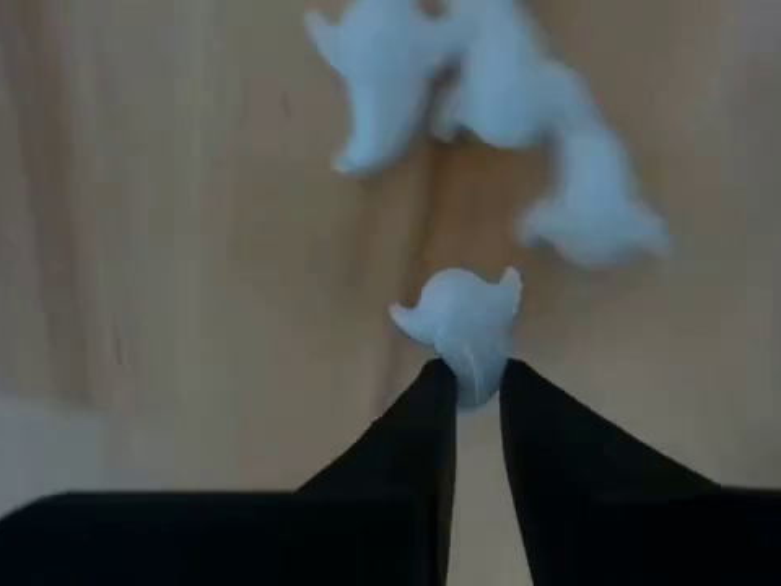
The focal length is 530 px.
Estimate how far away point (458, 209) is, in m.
0.106
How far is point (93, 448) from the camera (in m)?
0.126
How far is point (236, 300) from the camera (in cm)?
11.2
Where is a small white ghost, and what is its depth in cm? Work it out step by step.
Location: (458, 323)
Edge pixels: (439, 354), (521, 292)
Span in the image = sqrt((521 - 439)^2 + (354 - 292)^2) = 103 px
Physical span ≈ 2.2 cm
Distance from the camera = focal length * physical span / span in the image = 530 * 2.2 / 103 = 11.3 cm
